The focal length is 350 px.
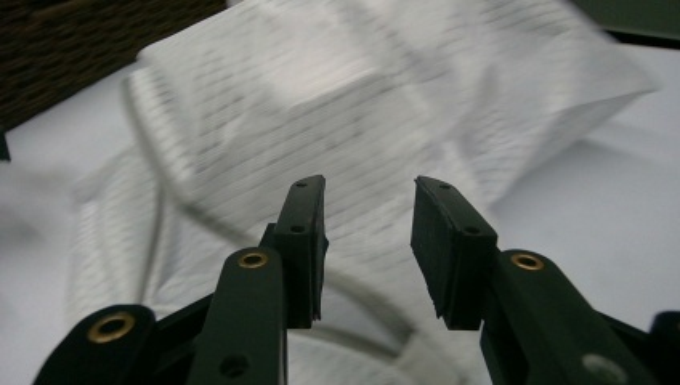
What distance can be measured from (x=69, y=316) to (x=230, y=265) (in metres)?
0.160

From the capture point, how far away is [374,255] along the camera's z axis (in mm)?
177

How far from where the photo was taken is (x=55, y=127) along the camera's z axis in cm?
30.0

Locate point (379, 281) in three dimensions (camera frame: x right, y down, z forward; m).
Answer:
(0.019, 0.043, 0.166)

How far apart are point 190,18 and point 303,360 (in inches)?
16.72

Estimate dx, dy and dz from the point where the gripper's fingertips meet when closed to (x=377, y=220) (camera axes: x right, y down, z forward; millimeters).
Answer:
(12, 9, 76)

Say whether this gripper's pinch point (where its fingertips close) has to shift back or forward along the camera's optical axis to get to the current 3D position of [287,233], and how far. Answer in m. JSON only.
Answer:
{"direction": "back", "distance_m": 0.036}

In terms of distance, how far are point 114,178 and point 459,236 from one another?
0.251 meters

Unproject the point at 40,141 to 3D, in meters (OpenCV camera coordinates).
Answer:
(-0.247, -0.042, 0.286)

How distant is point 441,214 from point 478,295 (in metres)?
0.019

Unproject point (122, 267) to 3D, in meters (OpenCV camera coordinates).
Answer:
(-0.118, 0.041, 0.189)

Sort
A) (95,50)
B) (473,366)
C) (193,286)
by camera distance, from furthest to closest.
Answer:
(95,50), (193,286), (473,366)

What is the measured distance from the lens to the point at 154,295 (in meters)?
0.174

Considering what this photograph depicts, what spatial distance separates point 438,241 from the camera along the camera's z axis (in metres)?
0.082

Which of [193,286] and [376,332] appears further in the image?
[193,286]

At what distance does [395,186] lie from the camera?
0.193 meters

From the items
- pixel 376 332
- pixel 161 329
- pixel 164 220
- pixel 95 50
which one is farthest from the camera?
pixel 95 50

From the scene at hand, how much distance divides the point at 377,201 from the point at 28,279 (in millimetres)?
198

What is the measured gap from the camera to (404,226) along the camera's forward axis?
0.612 feet

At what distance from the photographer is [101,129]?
11.51 inches

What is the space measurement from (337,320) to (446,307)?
0.295 feet

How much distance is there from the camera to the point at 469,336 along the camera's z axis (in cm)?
14.0

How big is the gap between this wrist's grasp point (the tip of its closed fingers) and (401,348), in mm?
72

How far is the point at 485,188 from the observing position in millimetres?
199

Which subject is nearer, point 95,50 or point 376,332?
point 376,332

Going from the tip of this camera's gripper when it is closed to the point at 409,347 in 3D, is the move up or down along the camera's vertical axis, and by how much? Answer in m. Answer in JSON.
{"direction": "down", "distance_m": 0.059}

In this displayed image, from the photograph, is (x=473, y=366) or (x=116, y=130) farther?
(x=116, y=130)
